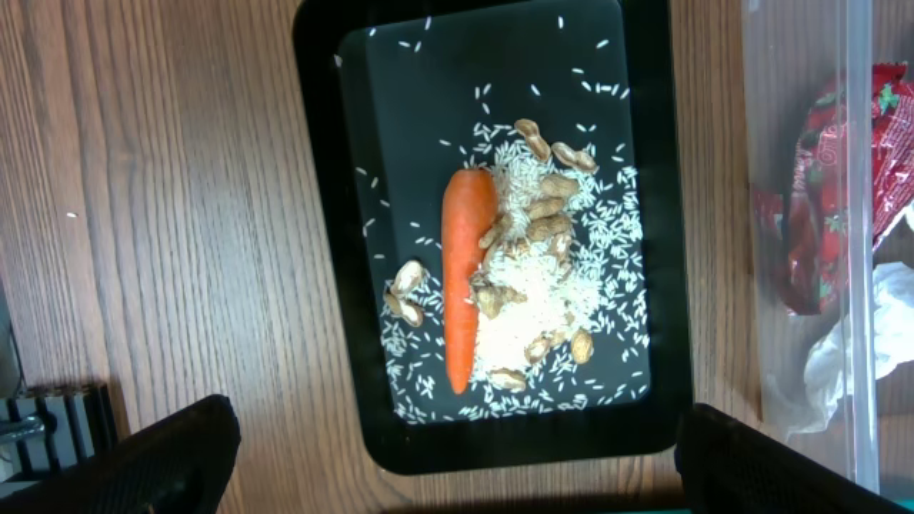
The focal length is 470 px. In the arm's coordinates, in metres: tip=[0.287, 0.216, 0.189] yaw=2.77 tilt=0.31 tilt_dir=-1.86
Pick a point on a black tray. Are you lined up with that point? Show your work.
Black tray: at (626, 429)
Where the gripper would land: (465, 275)
Error right in the picture: about 0.102 m
Error up in the picture: about -0.100 m
Picture right, in the arm's axes = (cos(yaw), sin(yaw)) = (cos(2.77), sin(2.77)) = (-0.932, 0.363)
Picture up, in the arm's axes = (-sin(yaw), cos(yaw)) = (-0.363, -0.932)
Move = error right * picture right + error up * picture up = 0.102 * (-0.932, 0.363) + (-0.100) * (-0.363, -0.932) = (-0.059, 0.130) m
Goal = tip + move = (0.287, 0.216) + (-0.059, 0.130) = (0.228, 0.346) m
Distance to move = sqrt((-0.059)^2 + 0.130^2) = 0.143 m
Lined up (within 0.02 m)? 0.143 >= 0.02, so no
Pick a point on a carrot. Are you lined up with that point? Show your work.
Carrot: at (471, 197)
Where the gripper would land: (465, 275)
Error right in the picture: about 0.004 m
Error up in the picture: about 0.043 m
Picture right, in the arm's axes = (cos(yaw), sin(yaw)) = (cos(2.77), sin(2.77)) = (-0.932, 0.363)
Picture up, in the arm's axes = (-sin(yaw), cos(yaw)) = (-0.363, -0.932)
Move = error right * picture right + error up * picture up = 0.004 * (-0.932, 0.363) + 0.043 * (-0.363, -0.932) = (-0.019, -0.039) m
Goal = tip + move = (0.287, 0.216) + (-0.019, -0.039) = (0.268, 0.177) m
Distance to move = sqrt((-0.019)^2 + (-0.039)^2) = 0.043 m
Lined up (within 0.02 m)? 0.043 >= 0.02, so no
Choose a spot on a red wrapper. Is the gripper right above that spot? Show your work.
Red wrapper: at (801, 214)
Where the gripper would land: (465, 275)
Error right in the picture: about 0.177 m
Error up in the picture: about 0.037 m
Picture right, in the arm's axes = (cos(yaw), sin(yaw)) = (cos(2.77), sin(2.77)) = (-0.932, 0.363)
Picture up, in the arm's axes = (-sin(yaw), cos(yaw)) = (-0.363, -0.932)
Move = error right * picture right + error up * picture up = 0.177 * (-0.932, 0.363) + 0.037 * (-0.363, -0.932) = (-0.178, 0.030) m
Goal = tip + move = (0.287, 0.216) + (-0.178, 0.030) = (0.109, 0.246) m
Distance to move = sqrt((-0.178)^2 + 0.030^2) = 0.181 m
Lined up (within 0.02 m)? 0.181 >= 0.02, so no
